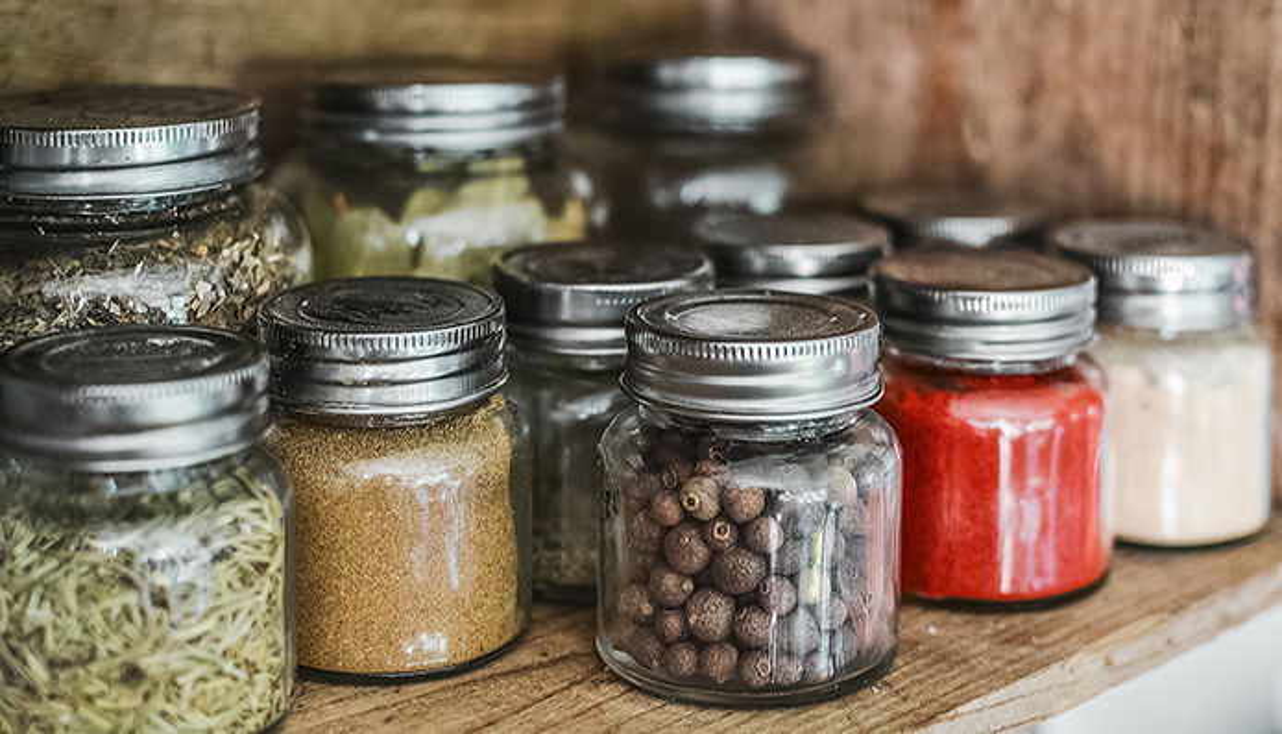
What distance is the jar of brown powder at (399, 474) from the camera at, in centimetres? -> 48.6cm.
What distance is the red powder in jar from the camera at, in centimetres? -> 52.8cm.
What distance is the jar of dried herb at (749, 501) from the camera at, in centimetres? -> 47.7cm.
What distance is the silver metal lid at (436, 106) from the camera at, in centimetres? -> 55.5cm.
